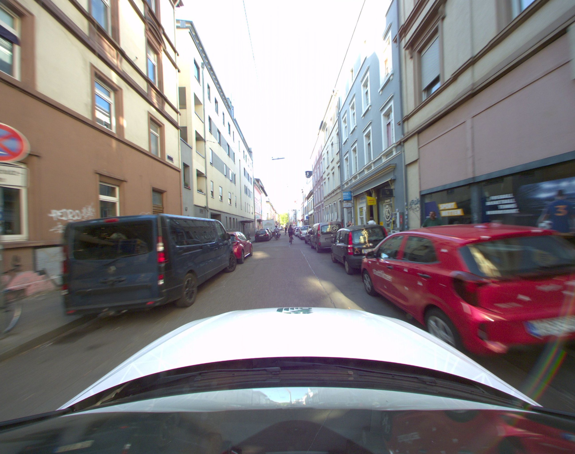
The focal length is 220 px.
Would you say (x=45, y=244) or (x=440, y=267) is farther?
(x=45, y=244)

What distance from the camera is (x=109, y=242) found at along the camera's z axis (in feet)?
14.4

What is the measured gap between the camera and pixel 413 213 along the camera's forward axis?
30.2 ft

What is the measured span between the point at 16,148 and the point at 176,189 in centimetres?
951

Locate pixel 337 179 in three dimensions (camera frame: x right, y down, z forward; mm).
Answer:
(4741, -4701, 21962)

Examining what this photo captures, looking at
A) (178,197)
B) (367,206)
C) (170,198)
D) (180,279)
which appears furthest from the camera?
(367,206)

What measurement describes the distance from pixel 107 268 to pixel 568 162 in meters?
8.80

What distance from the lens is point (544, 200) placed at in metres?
4.59

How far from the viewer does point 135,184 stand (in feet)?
29.9

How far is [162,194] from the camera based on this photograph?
1135 centimetres

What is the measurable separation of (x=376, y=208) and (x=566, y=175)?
27.8 feet

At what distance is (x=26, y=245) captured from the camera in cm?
517

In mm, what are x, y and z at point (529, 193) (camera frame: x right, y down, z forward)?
(5368, -723, 4859)

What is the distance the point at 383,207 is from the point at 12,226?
14.6 m

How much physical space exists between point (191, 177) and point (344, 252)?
12346 mm

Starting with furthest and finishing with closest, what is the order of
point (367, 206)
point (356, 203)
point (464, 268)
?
point (356, 203), point (367, 206), point (464, 268)

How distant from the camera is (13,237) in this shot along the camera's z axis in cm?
510

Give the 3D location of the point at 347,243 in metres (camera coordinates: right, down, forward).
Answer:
(1.78, 0.55, 6.83)

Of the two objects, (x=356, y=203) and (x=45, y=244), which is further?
(x=356, y=203)

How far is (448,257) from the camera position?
8.20 feet

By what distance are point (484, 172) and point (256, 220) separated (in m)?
43.9

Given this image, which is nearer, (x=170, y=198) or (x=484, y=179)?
(x=484, y=179)

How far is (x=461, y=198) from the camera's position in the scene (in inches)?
292
